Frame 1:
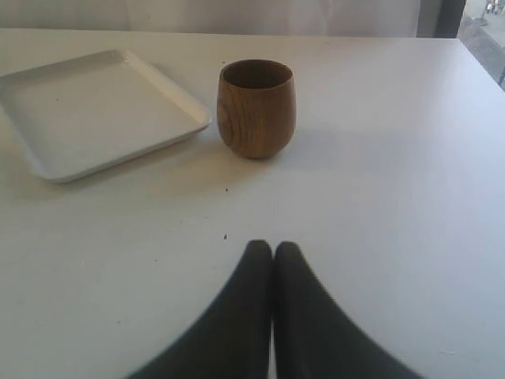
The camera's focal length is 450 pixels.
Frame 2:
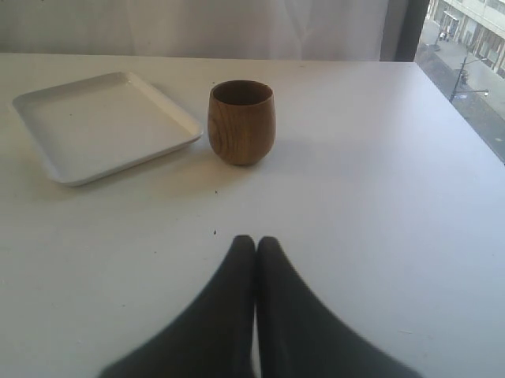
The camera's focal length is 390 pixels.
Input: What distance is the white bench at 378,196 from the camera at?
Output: 42.3 cm.
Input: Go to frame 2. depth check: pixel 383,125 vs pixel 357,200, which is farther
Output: Pixel 383,125.
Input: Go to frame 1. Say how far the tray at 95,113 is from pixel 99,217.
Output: 18.0 cm.
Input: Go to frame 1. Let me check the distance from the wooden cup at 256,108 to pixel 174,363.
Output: 36.2 cm.
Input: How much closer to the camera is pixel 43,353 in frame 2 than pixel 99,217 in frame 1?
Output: 12.2 cm.
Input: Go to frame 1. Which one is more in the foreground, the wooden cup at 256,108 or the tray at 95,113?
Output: The wooden cup.
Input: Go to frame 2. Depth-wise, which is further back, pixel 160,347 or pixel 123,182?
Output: Pixel 123,182.
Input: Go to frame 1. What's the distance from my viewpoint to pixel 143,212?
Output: 40.2 cm.
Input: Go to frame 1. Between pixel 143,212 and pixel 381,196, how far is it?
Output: 21.6 cm.
